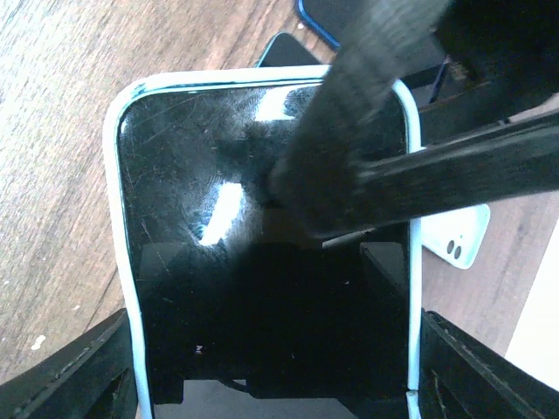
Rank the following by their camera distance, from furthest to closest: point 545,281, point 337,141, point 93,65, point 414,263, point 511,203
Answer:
point 545,281
point 511,203
point 93,65
point 414,263
point 337,141

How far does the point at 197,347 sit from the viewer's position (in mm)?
84

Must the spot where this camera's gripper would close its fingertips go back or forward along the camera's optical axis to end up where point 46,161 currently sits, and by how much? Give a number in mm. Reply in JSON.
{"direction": "forward", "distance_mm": 83}

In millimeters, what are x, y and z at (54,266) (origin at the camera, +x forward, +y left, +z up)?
(188, 124, -32)

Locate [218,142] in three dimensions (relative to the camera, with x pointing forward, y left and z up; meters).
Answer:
(0.079, 0.014, 0.015)

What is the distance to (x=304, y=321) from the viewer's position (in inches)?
3.31

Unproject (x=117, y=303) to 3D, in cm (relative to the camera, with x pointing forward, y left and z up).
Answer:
(20.7, 9.8, -5.8)

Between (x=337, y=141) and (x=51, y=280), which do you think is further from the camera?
(x=51, y=280)

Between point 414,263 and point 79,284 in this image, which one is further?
point 79,284

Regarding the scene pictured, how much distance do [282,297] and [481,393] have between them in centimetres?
4.4

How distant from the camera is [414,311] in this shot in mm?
83

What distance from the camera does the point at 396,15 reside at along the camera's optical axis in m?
0.048

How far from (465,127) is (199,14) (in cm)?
17.3

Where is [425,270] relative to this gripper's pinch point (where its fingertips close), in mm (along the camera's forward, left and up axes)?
(258, -153, -29)

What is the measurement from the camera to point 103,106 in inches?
7.39

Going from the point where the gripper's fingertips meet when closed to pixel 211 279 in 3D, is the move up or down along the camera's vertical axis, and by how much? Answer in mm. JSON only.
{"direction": "up", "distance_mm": 17}

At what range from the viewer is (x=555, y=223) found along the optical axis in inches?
19.26

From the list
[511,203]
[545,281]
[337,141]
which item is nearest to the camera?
[337,141]

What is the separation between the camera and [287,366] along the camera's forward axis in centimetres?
8.5

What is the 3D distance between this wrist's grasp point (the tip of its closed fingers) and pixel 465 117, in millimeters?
84

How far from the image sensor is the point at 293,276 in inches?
3.26

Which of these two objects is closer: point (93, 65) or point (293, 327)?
point (293, 327)

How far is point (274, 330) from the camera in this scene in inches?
3.31

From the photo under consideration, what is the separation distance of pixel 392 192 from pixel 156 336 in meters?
0.065

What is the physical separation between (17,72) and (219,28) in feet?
0.371

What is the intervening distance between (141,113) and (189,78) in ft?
0.044

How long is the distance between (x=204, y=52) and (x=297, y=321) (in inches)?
7.26
